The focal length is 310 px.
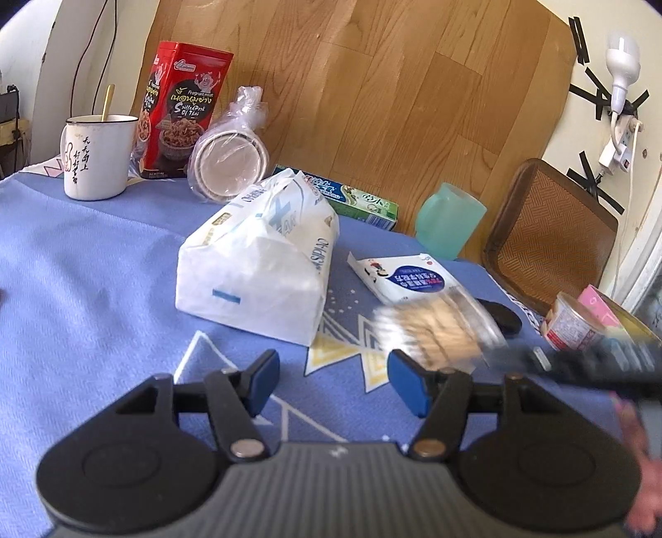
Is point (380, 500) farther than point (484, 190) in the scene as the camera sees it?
No

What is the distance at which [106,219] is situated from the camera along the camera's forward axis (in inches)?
8.48

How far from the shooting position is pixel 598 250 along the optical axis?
50.5 cm

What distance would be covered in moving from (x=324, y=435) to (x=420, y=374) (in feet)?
0.206

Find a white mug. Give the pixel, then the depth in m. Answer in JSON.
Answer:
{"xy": [97, 157], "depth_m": 0.218}

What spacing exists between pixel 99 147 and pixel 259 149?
0.608 ft

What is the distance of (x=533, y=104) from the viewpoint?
0.399 metres

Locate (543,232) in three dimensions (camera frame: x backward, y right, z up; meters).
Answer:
(-0.492, 0.391, 0.099)

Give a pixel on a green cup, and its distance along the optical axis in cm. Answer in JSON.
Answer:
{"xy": [449, 222], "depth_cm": 41.8}

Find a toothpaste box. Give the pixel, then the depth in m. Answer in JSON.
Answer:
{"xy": [356, 199], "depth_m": 0.448}

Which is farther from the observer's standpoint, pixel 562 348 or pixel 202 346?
pixel 562 348

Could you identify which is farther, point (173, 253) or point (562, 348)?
point (562, 348)

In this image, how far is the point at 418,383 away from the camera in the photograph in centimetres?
10.4

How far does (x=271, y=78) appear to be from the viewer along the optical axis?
0.410 m

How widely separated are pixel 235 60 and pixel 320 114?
0.583 ft

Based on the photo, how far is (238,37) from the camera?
0.362m

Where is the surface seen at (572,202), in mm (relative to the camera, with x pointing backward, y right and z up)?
(-464, 461, 162)

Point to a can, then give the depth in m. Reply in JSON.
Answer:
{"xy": [575, 327], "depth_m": 0.279}

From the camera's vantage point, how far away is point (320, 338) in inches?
7.67

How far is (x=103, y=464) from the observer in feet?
0.140

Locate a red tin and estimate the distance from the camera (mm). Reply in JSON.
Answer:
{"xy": [182, 112], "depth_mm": 311}

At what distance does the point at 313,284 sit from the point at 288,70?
0.424 m

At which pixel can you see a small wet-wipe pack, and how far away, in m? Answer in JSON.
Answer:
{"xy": [408, 277], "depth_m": 0.281}
